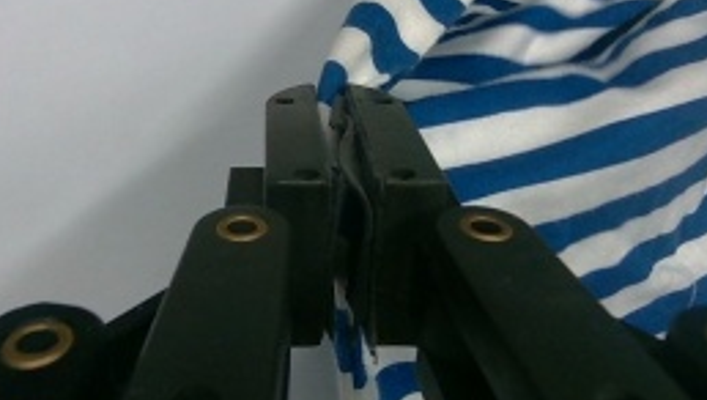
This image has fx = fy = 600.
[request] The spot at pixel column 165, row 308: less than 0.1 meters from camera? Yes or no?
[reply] yes
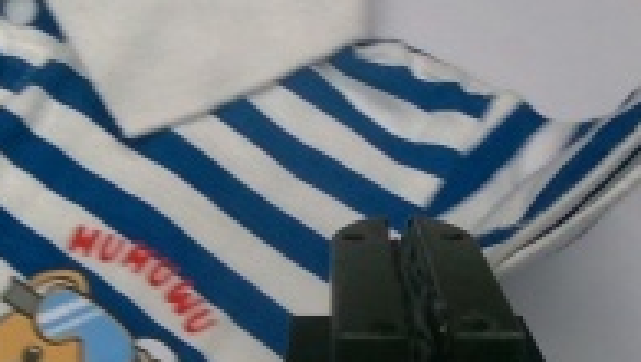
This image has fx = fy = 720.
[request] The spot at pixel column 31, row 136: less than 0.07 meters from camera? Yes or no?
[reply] no
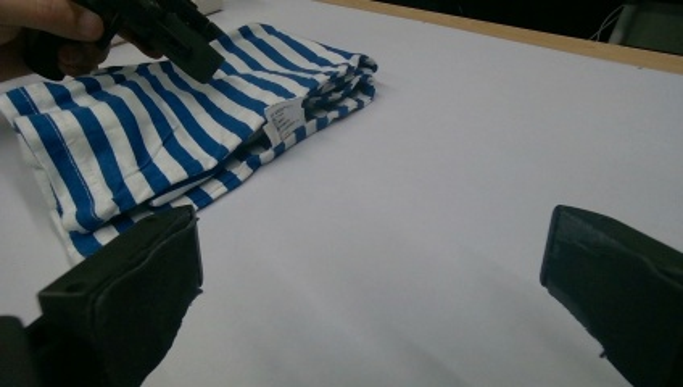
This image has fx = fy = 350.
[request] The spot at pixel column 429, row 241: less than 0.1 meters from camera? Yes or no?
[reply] no
